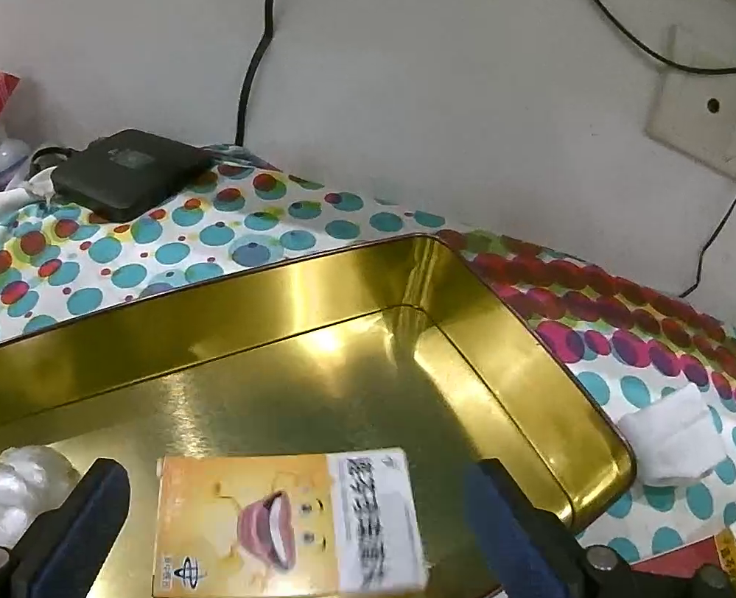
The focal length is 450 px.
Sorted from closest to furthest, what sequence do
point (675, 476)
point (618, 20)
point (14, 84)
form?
1. point (675, 476)
2. point (618, 20)
3. point (14, 84)

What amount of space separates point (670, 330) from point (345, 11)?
330 millimetres

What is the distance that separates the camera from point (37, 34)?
1.055ft

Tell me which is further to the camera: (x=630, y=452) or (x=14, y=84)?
(x=14, y=84)

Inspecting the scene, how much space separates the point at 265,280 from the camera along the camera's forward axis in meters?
0.198

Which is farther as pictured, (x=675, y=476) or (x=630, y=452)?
(x=675, y=476)

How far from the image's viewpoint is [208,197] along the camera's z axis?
1.090ft

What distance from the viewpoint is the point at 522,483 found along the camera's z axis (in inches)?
7.28

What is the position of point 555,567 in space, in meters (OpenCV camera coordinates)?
(0.037, 0.048, 0.068)

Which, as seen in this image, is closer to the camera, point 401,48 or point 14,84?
point 401,48

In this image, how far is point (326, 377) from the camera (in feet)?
0.708

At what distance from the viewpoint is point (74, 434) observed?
16.8 centimetres

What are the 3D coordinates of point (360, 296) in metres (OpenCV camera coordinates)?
(-0.004, -0.001, 0.235)

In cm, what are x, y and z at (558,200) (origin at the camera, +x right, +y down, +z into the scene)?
(14.7, -7.6, 32.1)

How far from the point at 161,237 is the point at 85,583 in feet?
0.869

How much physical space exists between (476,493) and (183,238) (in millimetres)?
263

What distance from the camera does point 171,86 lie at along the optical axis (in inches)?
13.60

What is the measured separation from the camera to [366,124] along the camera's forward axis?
330 millimetres

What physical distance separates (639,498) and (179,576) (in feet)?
0.708

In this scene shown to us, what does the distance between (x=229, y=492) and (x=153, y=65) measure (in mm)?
367

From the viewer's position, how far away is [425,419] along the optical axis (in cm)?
20.6

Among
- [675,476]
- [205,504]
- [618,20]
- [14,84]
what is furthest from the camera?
[14,84]

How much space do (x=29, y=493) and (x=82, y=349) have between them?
0.069 m
